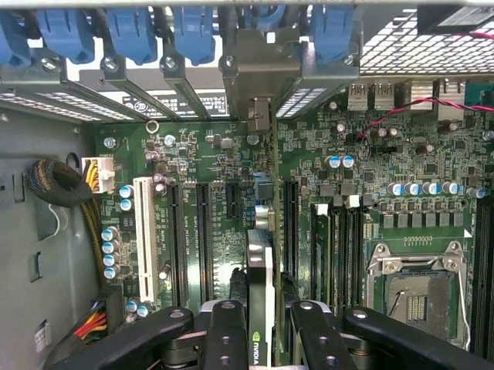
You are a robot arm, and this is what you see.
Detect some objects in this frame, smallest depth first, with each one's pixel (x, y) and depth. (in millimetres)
1. blue plastic clip: [131, 28]; 87 mm
2. blue plastic clip: [68, 33]; 89 mm
3. blue plastic clip: [331, 26]; 89 mm
4. blue plastic clip: [194, 38]; 90 mm
5. blue plastic clip: [266, 22]; 94 mm
6. white power connector: [99, 170]; 192 mm
7. white pci slot: [143, 186]; 203 mm
8. blue silver capacitor: [126, 191]; 208 mm
9. blue silver capacitor: [109, 233]; 211 mm
10. blue silver capacitor: [110, 247]; 212 mm
11. blue silver capacitor: [109, 272]; 213 mm
12. black ram slot: [232, 189]; 214 mm
13. black ram slot: [290, 189]; 215 mm
14. black ram slot: [203, 198]; 217 mm
15. green motherboard: [386, 223]; 217 mm
16. black ram slot: [179, 276]; 220 mm
17. black ram slot: [315, 247]; 221 mm
18. black ram slot: [482, 308]; 229 mm

